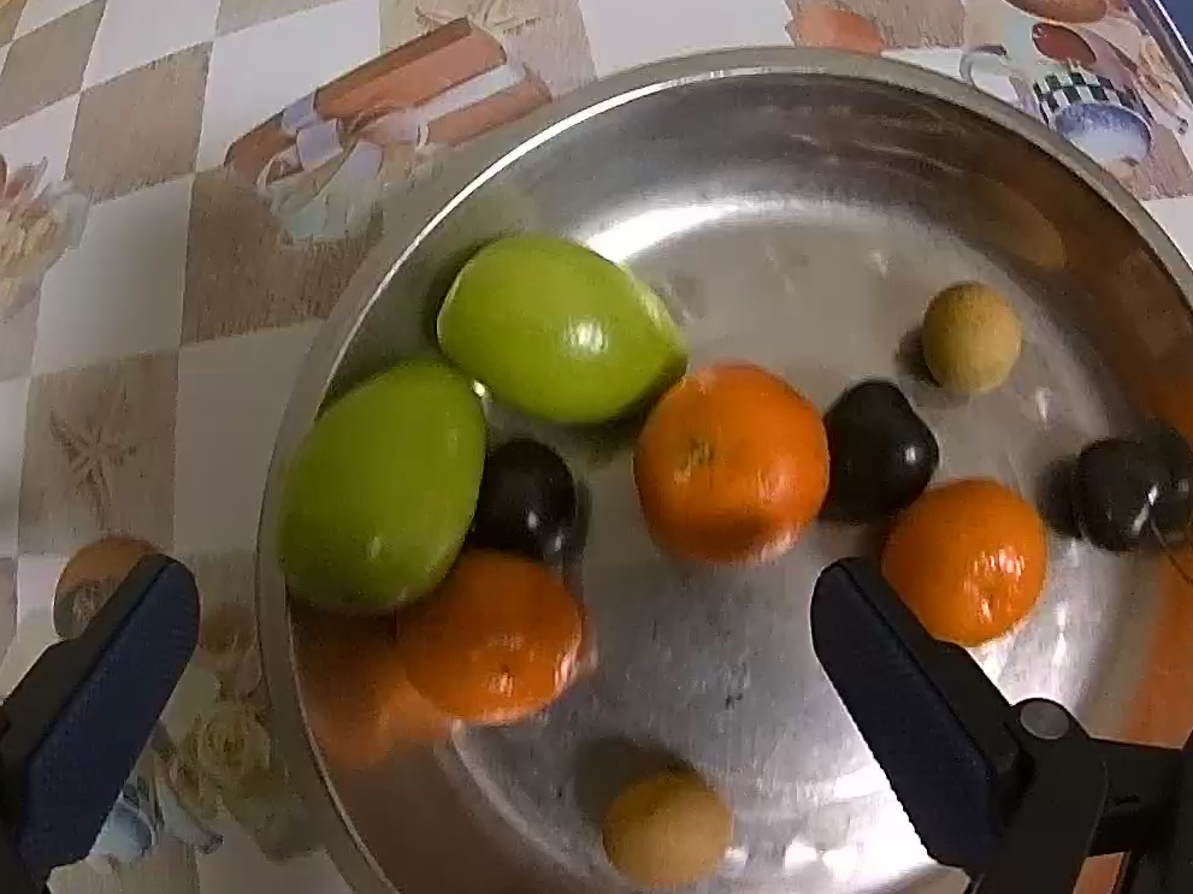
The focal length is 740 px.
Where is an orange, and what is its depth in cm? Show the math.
Pixel: (733, 462)
Edges: (731, 363), (731, 563)
Size in the image = 563 − 363 = 200 px
True size ≈ 3.9 cm
Distance = focal length × true size ÷ size in the image = 740 × 3.9 ÷ 200 = 14.4 cm
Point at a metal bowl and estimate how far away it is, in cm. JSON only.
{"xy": [793, 201], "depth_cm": 17.9}
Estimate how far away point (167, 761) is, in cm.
16.5
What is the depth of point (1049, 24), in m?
0.187
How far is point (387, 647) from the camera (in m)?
0.156
